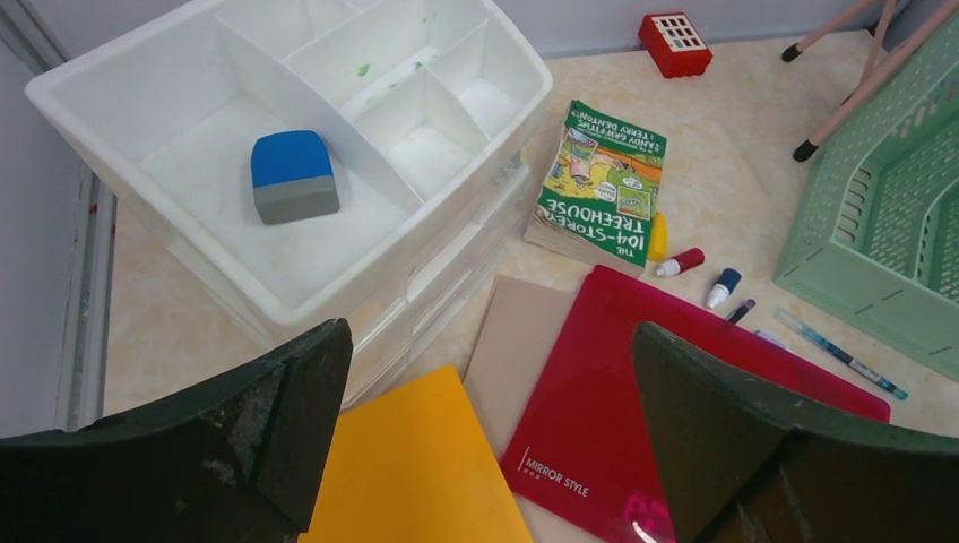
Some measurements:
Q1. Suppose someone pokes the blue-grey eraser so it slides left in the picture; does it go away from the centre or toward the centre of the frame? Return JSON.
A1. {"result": "away from the centre"}

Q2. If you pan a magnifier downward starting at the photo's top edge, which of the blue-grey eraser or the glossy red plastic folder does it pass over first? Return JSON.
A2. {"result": "the blue-grey eraser"}

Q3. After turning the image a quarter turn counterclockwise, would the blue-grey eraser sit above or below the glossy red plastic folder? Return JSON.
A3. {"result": "below"}

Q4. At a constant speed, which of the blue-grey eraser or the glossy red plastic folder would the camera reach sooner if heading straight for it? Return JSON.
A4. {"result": "the blue-grey eraser"}

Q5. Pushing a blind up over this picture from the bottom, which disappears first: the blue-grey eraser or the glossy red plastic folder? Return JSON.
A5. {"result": "the glossy red plastic folder"}

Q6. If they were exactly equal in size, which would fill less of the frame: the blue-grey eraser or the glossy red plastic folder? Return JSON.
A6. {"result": "the glossy red plastic folder"}

